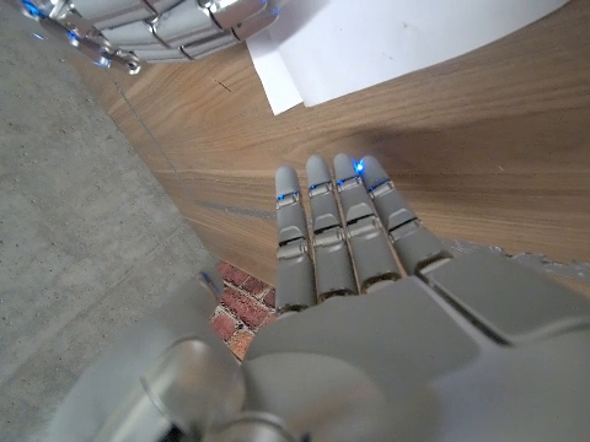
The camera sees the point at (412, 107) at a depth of 7.9 inches.
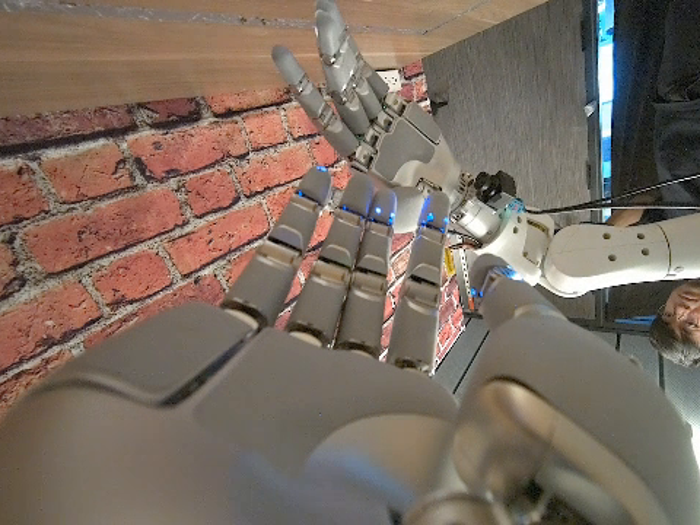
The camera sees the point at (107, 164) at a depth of 20.2 inches.
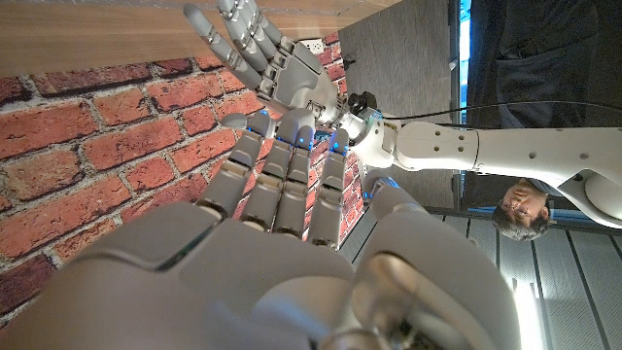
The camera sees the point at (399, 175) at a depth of 87.4 inches.
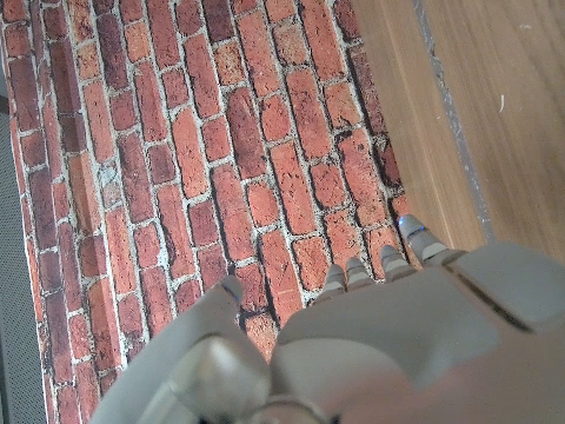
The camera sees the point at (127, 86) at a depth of 26.2 inches.
